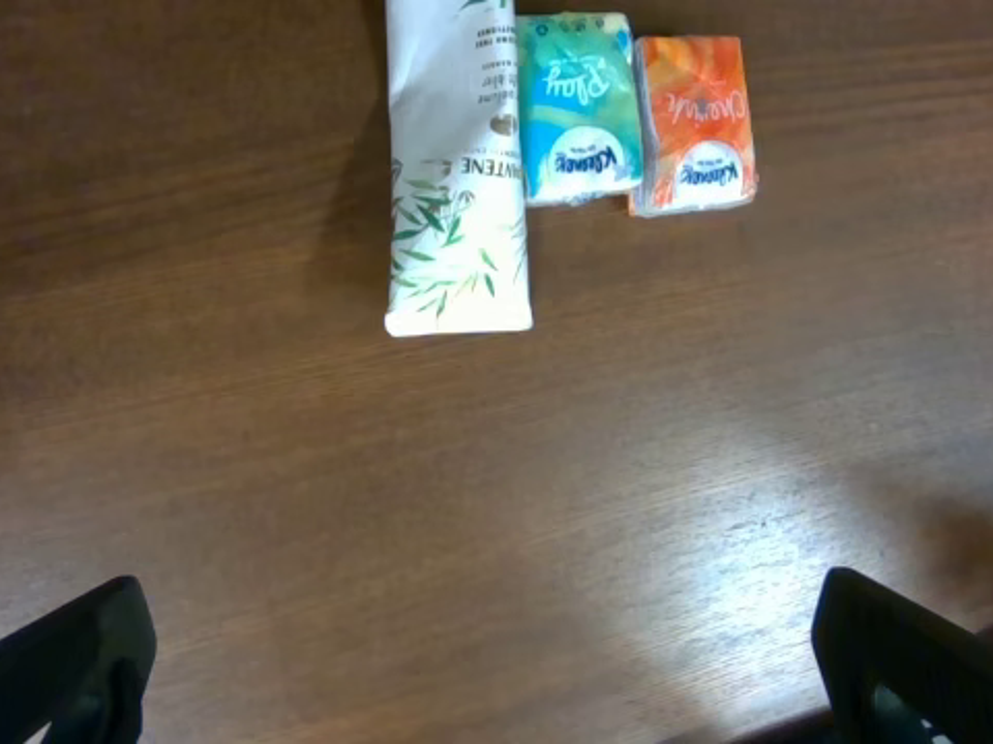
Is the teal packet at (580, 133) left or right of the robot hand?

right

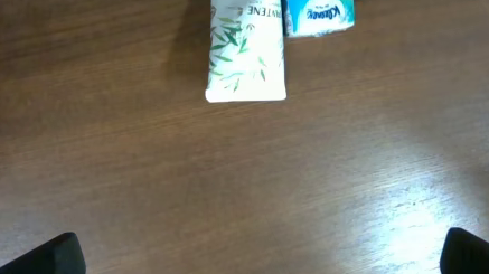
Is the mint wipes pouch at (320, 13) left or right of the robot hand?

right

